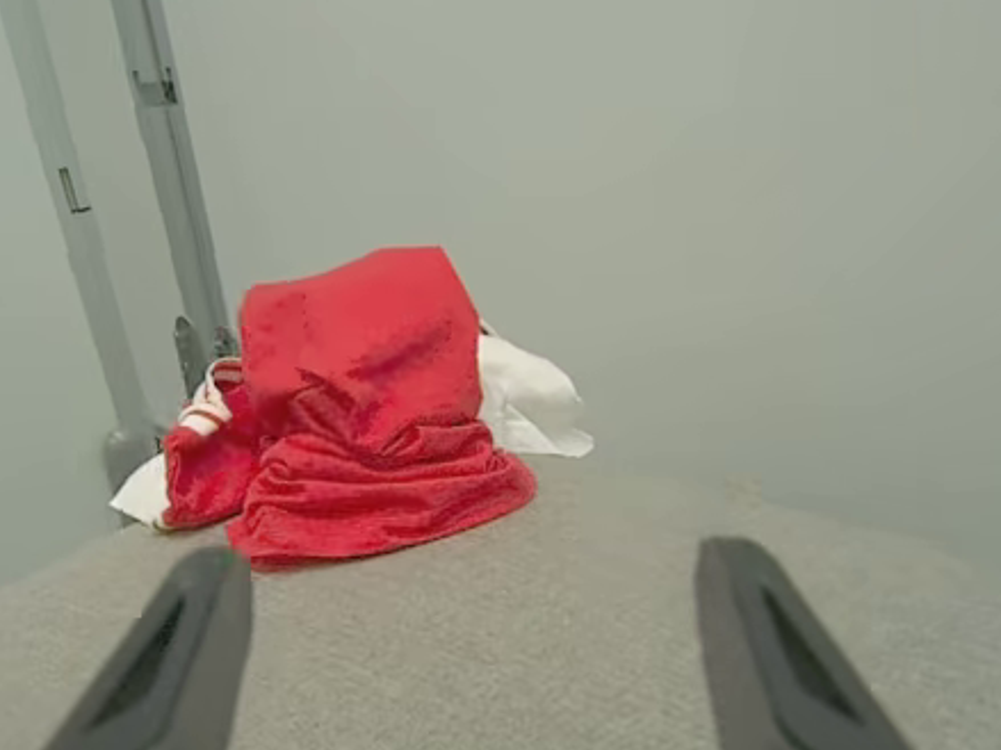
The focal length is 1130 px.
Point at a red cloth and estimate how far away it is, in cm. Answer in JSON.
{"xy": [327, 447], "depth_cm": 46.8}
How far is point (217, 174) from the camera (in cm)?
114.1
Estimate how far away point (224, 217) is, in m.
1.165
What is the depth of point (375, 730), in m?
0.344
